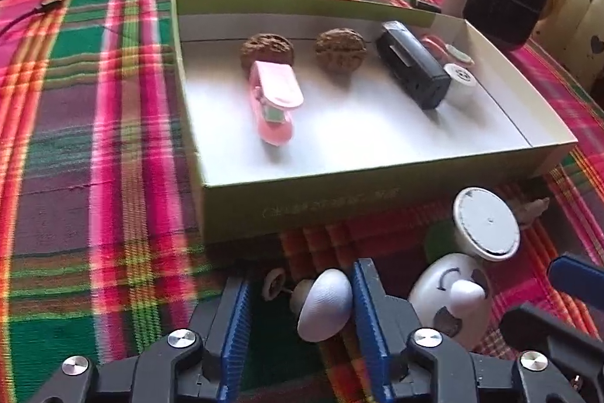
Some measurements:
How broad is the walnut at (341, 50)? 3.2 centimeters
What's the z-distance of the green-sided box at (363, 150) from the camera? 18.5 centimeters
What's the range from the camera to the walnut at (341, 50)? 20.7 centimeters
